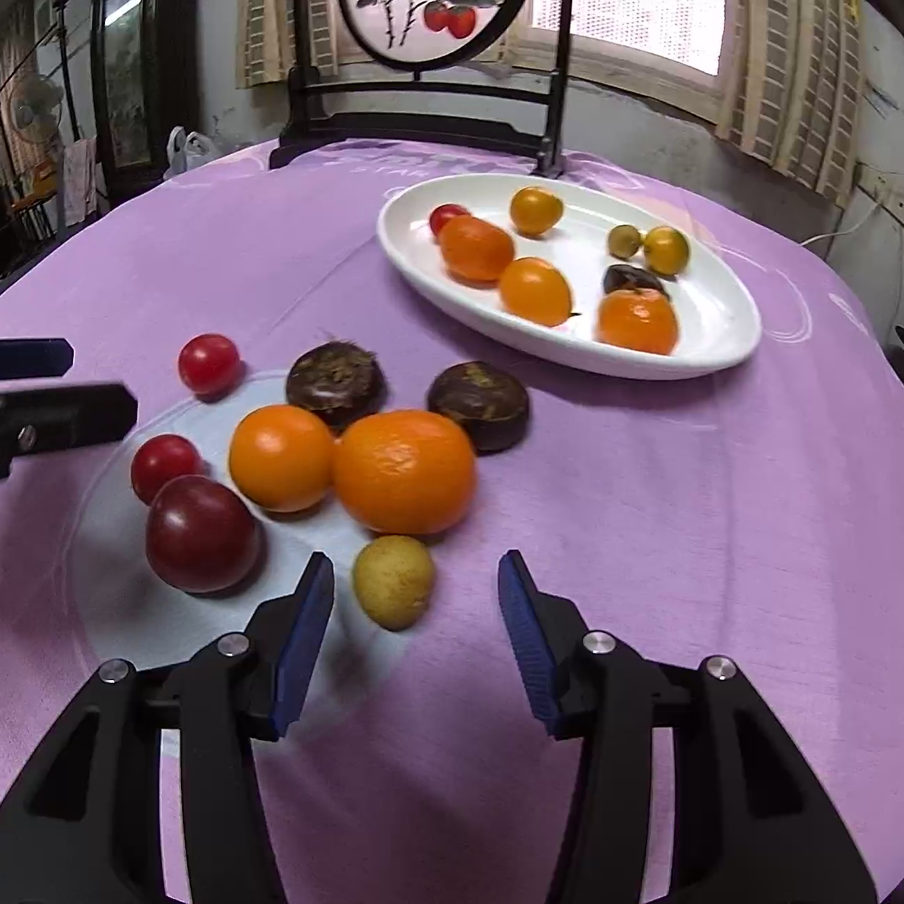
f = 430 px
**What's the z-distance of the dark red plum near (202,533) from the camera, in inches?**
Maybe 4.3in.

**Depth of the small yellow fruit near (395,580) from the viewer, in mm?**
116mm, roughly.

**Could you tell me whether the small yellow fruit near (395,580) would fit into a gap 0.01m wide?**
No.

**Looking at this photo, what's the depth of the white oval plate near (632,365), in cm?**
About 15.9cm.

